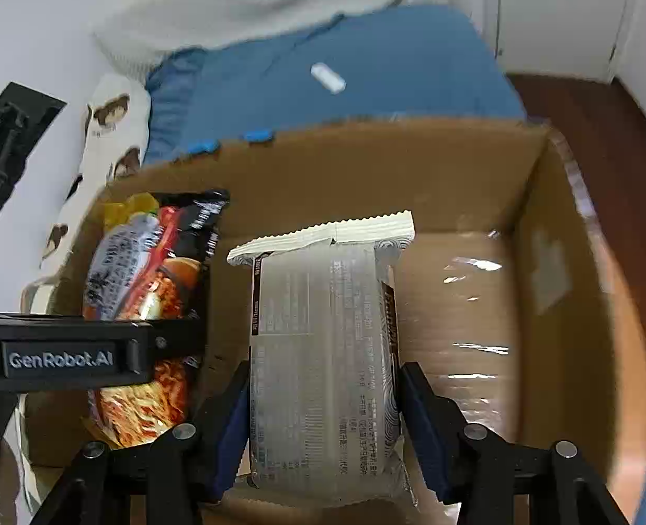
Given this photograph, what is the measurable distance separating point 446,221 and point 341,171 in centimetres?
7.2

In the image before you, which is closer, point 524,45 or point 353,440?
point 353,440

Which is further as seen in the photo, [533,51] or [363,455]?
[533,51]

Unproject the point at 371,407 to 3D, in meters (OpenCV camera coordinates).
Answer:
(0.014, 0.042, 0.088)

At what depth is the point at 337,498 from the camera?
0.264ft

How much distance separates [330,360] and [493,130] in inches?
4.99

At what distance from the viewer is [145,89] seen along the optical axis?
3.356 ft

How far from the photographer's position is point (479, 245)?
18.9 centimetres

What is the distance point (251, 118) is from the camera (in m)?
0.84

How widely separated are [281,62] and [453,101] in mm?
576

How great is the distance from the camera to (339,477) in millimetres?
82

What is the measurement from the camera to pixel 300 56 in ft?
2.95

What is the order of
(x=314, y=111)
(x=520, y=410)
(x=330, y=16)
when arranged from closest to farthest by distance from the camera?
(x=520, y=410), (x=314, y=111), (x=330, y=16)

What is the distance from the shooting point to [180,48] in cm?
105.5

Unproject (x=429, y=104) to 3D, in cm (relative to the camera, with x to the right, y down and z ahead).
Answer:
(25.1, -37.9, 67.9)

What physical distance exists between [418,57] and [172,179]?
2.790ft

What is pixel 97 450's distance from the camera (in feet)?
0.19

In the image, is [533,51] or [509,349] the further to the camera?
[533,51]

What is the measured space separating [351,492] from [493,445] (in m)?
0.05

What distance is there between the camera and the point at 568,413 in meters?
0.10

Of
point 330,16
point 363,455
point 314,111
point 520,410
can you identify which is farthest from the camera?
point 330,16

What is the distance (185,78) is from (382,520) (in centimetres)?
135.5

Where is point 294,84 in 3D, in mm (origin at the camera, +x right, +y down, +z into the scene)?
(-85, -525, 850)
